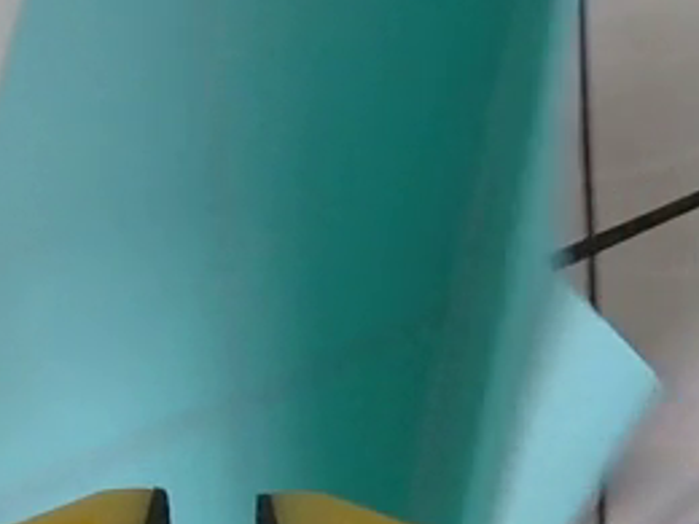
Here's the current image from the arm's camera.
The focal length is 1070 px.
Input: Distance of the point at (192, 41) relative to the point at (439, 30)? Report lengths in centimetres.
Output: 6 cm
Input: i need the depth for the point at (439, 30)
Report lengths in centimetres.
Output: 18 cm
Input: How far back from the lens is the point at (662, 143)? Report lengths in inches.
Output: 10 in
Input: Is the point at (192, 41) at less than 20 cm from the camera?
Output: yes
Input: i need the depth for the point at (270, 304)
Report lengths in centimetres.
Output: 16 cm
